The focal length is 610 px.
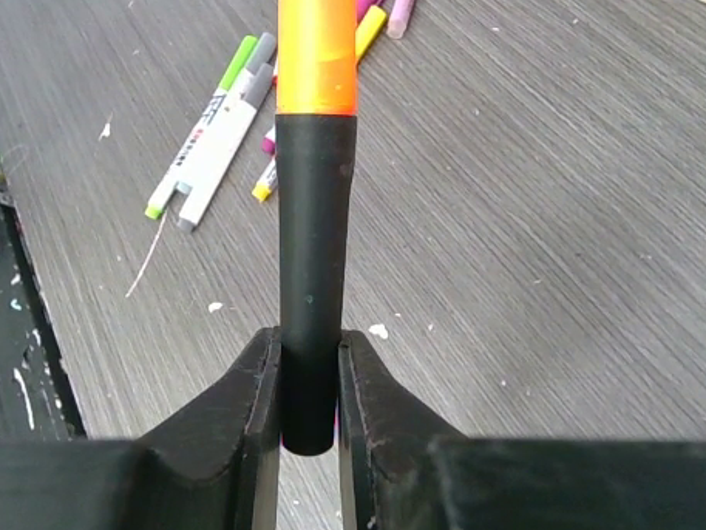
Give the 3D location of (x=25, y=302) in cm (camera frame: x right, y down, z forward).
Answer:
(-23.8, 2.7, 42.6)

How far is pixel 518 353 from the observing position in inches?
11.34

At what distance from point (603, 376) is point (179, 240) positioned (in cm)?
26.0

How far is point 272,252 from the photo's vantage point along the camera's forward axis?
0.358m

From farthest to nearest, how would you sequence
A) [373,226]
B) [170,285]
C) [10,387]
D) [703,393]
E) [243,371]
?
[10,387]
[170,285]
[373,226]
[703,393]
[243,371]

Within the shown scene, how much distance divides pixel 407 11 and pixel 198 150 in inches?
6.18

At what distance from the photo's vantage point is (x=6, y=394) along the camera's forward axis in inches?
15.87

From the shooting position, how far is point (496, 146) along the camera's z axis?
0.326 m

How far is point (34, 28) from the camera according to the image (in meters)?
0.541

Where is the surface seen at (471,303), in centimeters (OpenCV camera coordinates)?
(5.8, 1.9, 30.4)

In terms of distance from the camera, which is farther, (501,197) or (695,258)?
(501,197)

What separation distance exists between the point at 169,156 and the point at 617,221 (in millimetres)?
288

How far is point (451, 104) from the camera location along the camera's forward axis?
13.58 inches

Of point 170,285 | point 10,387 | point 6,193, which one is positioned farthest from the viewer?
point 6,193

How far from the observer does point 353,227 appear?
34.3 cm

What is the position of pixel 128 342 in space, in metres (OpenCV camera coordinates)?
(-0.143, 0.049, 0.378)

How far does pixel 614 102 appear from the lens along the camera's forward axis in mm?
310

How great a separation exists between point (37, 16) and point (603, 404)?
1.863 feet

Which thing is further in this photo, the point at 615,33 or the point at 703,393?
the point at 615,33

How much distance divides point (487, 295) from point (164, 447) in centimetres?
24.5

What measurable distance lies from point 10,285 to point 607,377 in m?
0.406

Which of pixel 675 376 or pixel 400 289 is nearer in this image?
pixel 675 376

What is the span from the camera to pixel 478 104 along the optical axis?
339mm
